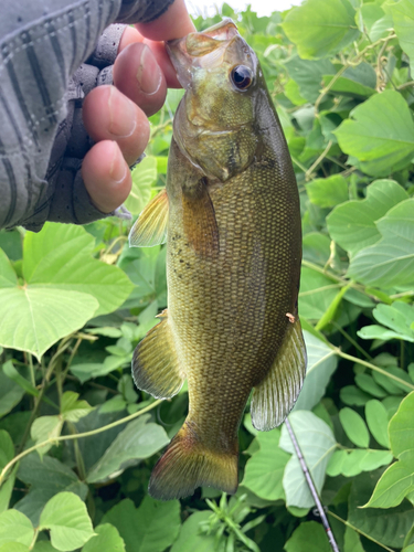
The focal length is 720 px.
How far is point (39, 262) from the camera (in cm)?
42.3
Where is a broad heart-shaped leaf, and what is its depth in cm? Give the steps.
Pixel: (73, 266)
Endpoints: (24, 239), (126, 297)
Size in the image = sqrt((126 - 24)^2 + (297 - 239)^2) = 117 px
Real size: about 7.0 cm
Distance from the camera = focal length * real size / size in the image = 720 * 7.0 / 117 = 43.1 cm
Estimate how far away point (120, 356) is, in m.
0.47
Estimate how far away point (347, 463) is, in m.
0.42
